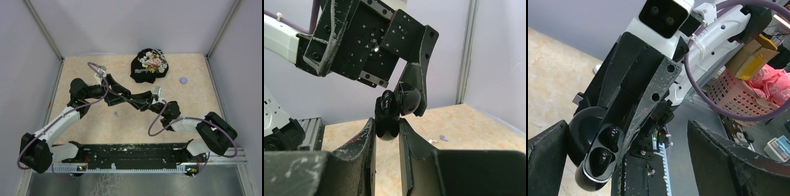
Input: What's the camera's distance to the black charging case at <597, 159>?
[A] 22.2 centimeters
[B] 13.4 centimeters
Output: [B] 13.4 centimeters
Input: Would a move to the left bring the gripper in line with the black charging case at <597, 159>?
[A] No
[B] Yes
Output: [B] Yes
